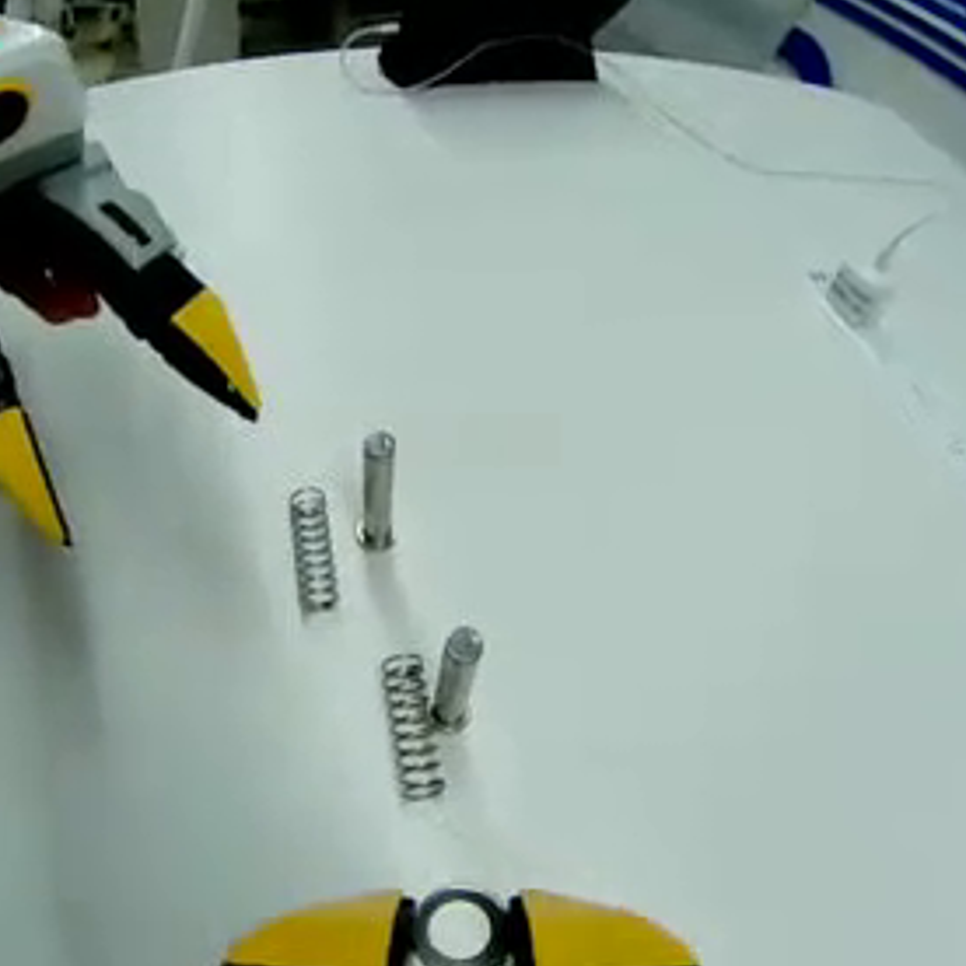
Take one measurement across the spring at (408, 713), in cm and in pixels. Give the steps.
Real span: about 5.2 cm
Edge pixels: (399, 655), (423, 796)
Span in pixels = sqrt((423 - 399)^2 + (796 - 655)^2) = 143 px
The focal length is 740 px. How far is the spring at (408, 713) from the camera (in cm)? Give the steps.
Distance from the camera = focal length * real span / span in pixels = 740 * 5.2 / 143 = 26.9 cm
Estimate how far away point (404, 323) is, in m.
0.39
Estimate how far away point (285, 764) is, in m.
0.25
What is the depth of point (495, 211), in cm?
46.4
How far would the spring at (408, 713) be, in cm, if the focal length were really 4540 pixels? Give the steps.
Distance from the camera = focal length * real span / span in pixels = 4540 * 5.2 / 143 = 165.1 cm
